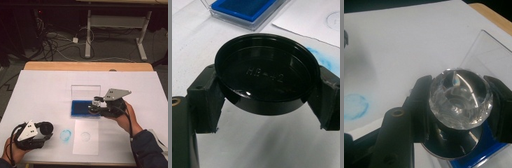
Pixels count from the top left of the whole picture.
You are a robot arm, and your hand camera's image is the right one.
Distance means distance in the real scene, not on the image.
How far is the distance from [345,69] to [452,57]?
0.200m

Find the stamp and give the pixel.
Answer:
(459, 94)

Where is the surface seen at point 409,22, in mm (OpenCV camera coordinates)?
(-46, -157, 397)

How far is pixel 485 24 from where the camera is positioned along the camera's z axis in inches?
16.28

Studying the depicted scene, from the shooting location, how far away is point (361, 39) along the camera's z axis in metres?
0.343

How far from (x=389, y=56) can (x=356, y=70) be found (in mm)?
64

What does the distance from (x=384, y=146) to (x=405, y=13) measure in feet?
1.426

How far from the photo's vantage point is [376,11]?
0.430 m

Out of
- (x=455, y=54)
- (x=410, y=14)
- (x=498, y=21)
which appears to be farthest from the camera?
(x=498, y=21)

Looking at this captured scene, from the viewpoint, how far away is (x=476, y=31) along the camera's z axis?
1.269ft

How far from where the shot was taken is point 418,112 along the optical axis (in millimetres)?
77

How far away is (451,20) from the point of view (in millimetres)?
415

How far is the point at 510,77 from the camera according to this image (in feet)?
0.629

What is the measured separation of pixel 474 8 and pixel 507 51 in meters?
0.390

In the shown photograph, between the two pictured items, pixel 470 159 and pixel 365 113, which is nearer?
pixel 470 159

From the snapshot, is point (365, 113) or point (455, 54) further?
point (455, 54)

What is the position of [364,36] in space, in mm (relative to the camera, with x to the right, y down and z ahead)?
(-138, -106, 352)

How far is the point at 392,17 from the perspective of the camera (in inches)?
16.17
